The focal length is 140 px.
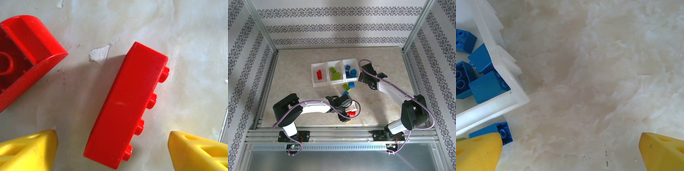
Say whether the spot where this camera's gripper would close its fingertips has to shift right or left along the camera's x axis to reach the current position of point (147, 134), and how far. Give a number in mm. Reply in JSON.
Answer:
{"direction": "right", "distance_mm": 26}

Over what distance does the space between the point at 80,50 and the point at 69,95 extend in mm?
33

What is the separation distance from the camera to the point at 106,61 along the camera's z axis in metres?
0.101

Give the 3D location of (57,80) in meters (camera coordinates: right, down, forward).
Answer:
(-0.039, -0.005, 0.101)

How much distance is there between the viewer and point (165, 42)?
10.1 cm

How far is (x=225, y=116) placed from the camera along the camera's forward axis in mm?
103

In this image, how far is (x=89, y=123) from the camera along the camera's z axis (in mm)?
102

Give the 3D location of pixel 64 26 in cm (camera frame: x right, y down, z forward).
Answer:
(-3.4, -4.3, 10.0)

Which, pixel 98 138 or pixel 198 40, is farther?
pixel 198 40

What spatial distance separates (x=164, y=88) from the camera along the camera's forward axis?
10.1 cm

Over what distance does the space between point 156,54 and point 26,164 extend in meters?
0.079

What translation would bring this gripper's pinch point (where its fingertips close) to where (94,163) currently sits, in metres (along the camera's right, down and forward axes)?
(-0.013, 0.022, 0.009)

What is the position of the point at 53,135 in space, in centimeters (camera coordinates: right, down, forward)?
(-3.7, 3.1, 8.8)

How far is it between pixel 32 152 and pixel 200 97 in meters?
0.111

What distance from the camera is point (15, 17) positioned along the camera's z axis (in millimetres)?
80

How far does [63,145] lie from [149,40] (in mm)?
99

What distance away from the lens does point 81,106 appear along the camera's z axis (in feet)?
0.332

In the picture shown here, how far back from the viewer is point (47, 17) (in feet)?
0.327

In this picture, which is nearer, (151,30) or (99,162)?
(99,162)

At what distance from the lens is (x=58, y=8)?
100 mm

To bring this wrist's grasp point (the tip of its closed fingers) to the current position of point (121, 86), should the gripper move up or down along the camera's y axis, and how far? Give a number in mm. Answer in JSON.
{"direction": "up", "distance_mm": 34}

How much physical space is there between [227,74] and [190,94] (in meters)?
0.031

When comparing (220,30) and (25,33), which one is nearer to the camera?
(25,33)

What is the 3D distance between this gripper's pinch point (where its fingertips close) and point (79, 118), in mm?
28

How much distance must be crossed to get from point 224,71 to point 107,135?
0.318 feet
